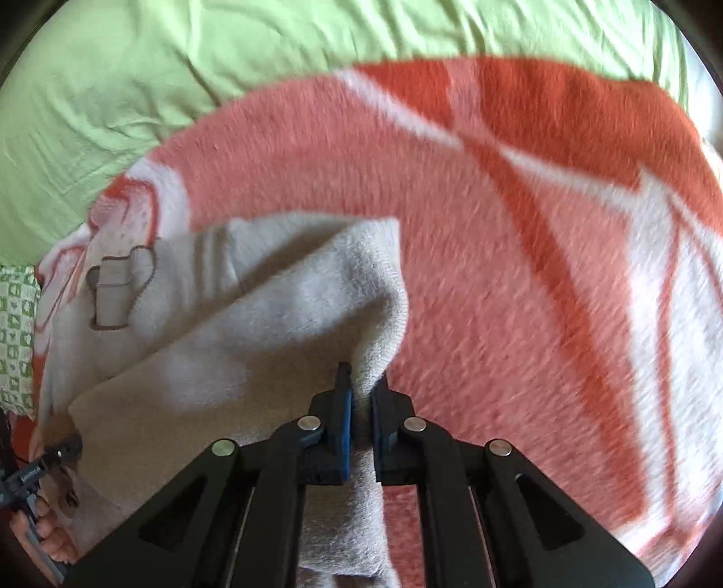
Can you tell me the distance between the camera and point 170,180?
0.709 ft

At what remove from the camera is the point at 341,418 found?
7.8 centimetres

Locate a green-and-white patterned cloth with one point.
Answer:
[18,335]

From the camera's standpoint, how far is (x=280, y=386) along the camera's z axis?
0.12m

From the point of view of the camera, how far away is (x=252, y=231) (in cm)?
13.3

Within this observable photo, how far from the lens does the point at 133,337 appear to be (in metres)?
0.17

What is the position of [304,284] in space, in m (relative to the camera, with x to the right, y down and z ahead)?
(-0.023, -0.006, 0.116)

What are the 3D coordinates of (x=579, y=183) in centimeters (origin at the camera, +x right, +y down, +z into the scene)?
(14.1, -7.4, 12.5)

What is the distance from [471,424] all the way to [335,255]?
9.3cm

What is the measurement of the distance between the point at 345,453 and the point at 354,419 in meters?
0.03

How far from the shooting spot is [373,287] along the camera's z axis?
0.11 meters

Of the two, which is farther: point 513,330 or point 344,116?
point 344,116

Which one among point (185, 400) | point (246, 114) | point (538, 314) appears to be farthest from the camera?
point (246, 114)

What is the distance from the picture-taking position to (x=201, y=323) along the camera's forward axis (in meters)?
0.14

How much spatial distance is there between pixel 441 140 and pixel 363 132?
5.9cm

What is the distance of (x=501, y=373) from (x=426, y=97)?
0.641 feet

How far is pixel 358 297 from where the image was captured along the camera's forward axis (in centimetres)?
11.3

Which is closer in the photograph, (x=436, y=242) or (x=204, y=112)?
(x=436, y=242)
